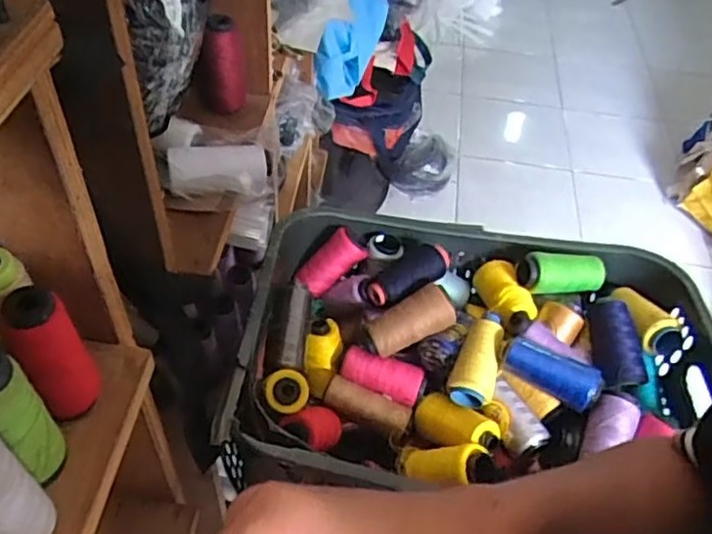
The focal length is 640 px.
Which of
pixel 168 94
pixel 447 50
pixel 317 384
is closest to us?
pixel 168 94

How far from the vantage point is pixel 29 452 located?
39.5cm

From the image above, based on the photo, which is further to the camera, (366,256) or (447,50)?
(447,50)

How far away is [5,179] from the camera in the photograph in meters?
0.385

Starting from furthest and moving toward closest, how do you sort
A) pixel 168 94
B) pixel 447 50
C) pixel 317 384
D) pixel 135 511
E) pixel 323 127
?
pixel 447 50, pixel 323 127, pixel 317 384, pixel 135 511, pixel 168 94

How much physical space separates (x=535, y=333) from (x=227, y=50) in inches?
19.57

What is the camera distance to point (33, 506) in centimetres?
37.7

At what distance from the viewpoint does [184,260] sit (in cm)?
61.4

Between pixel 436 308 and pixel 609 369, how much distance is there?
0.724ft

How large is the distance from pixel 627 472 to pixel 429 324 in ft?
1.439

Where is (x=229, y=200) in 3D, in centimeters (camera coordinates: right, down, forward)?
(-12.9, -6.8, 64.6)

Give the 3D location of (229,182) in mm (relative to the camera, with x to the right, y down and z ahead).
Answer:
(-126, -84, 631)

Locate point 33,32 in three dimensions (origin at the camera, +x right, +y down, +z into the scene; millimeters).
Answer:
(-144, -105, 281)

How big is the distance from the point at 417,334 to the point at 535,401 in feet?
0.523

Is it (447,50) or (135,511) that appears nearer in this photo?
(135,511)

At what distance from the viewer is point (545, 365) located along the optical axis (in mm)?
747

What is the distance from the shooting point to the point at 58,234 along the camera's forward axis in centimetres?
41.6

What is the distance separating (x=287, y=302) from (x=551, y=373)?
1.066ft

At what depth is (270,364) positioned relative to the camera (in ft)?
2.472

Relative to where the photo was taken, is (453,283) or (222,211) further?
(453,283)

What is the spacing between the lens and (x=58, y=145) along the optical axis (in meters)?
0.368

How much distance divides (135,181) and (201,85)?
0.282 meters

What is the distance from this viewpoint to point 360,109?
1594 millimetres
